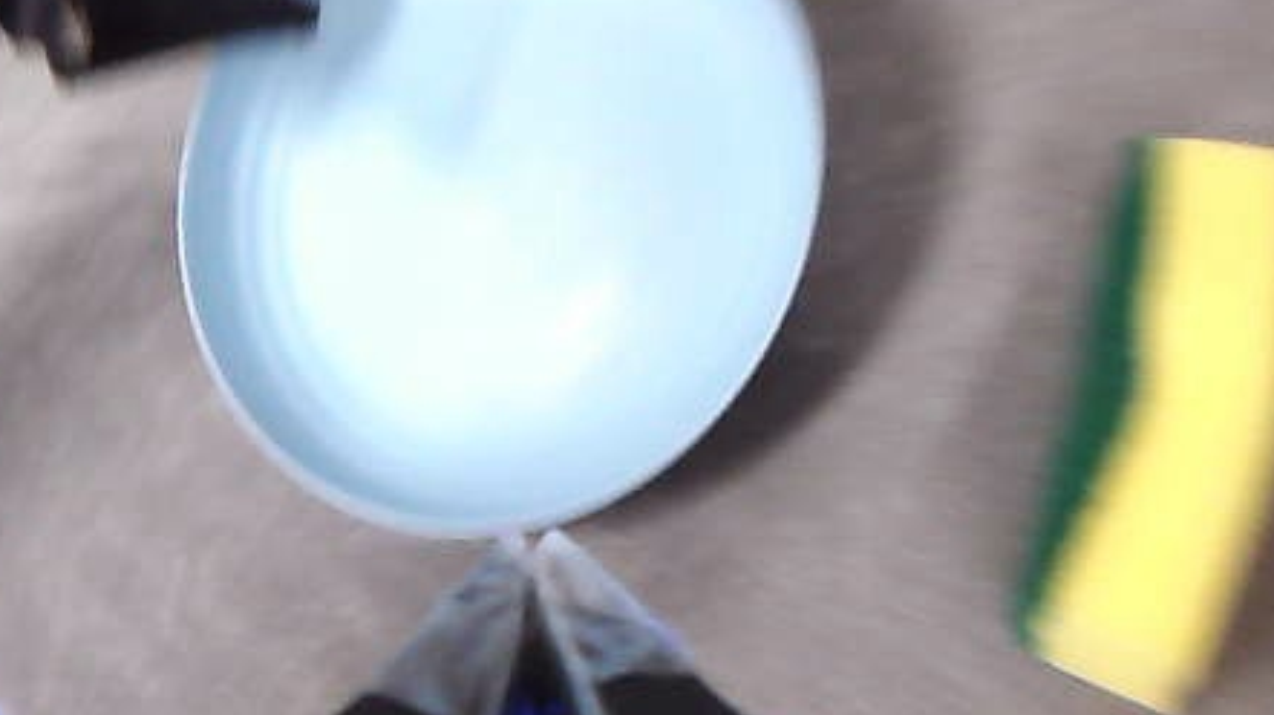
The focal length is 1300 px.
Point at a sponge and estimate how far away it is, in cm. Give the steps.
Location: (1165, 471)
Endpoints: (1113, 690), (1246, 144)
Size in the image = √((1246 - 1113)² + (690 - 144)²) = 562 px
Actual size ≈ 10.9 cm
Depth = focal length × actual size / size in the image = 1300 × 10.9 / 562 = 25.2 cm
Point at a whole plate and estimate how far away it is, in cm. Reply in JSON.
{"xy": [494, 214], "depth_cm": 39.9}
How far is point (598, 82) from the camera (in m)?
0.39
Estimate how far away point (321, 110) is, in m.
0.41
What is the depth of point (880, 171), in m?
0.36
